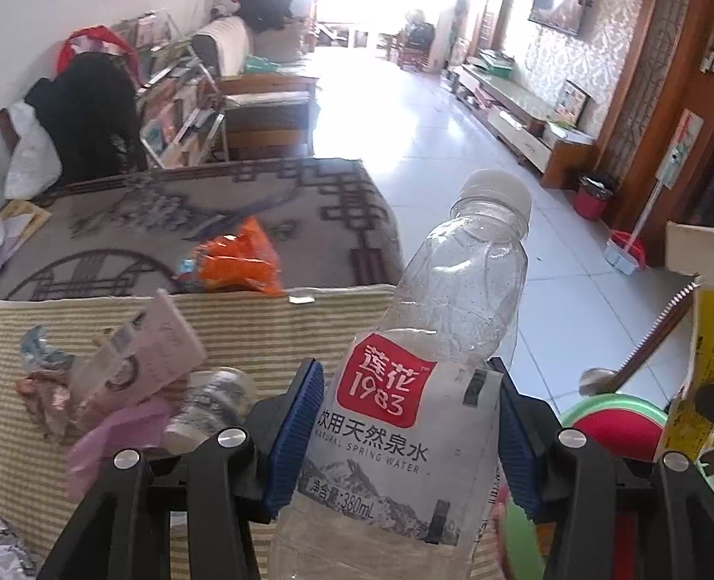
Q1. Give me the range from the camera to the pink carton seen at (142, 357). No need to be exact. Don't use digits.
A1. thirty centimetres

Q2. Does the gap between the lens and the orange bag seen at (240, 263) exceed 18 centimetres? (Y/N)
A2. Y

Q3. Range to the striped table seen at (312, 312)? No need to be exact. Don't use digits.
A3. forty-two centimetres

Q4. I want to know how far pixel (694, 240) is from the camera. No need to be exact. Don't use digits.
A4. fifteen centimetres

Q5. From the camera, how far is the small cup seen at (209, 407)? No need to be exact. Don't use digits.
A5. twenty-nine centimetres

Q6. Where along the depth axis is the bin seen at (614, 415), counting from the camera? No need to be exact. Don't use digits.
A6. twenty-nine centimetres

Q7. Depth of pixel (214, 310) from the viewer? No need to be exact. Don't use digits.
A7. forty-one centimetres

